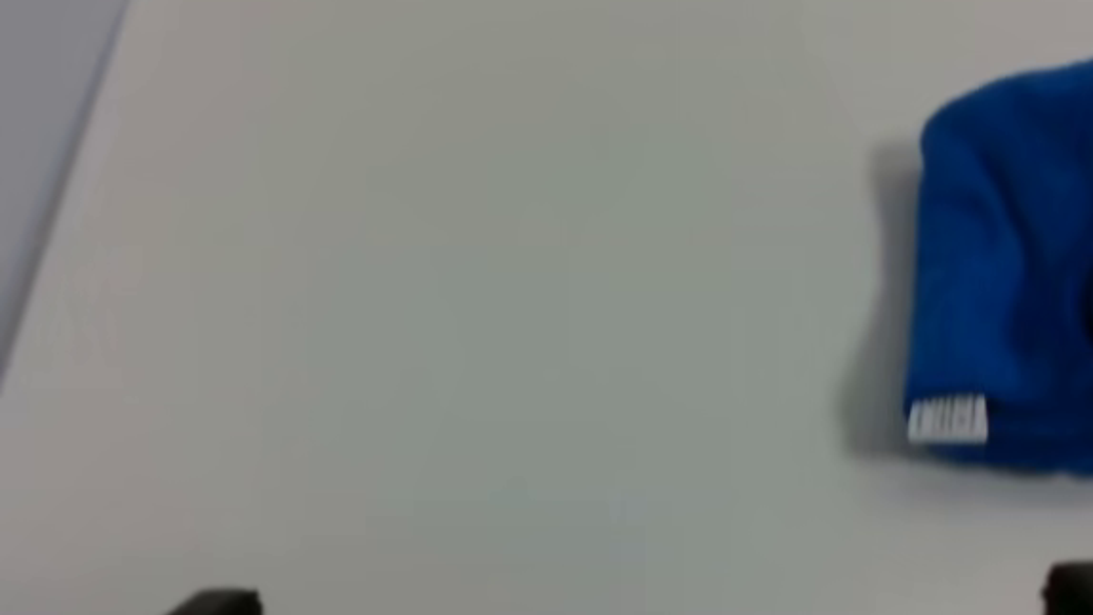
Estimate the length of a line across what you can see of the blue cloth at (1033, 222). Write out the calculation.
Physical size ≈ 14.4 cm
Opposite edges: (1010, 77), (1074, 472)
Size in pixels = sqrt((1074 - 1010)^2 + (472 - 77)^2) = 400 px
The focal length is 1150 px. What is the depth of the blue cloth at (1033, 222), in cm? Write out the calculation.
Depth = focal length * physical size / size in pixels = 1150 * 14.4 / 400 = 41.4 cm
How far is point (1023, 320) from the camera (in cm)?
38.7
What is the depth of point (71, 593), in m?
0.434
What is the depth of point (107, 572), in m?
0.435
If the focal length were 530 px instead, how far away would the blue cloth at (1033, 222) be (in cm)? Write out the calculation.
Depth = focal length * physical size / size in pixels = 530 * 14.4 / 400 = 19.1 cm
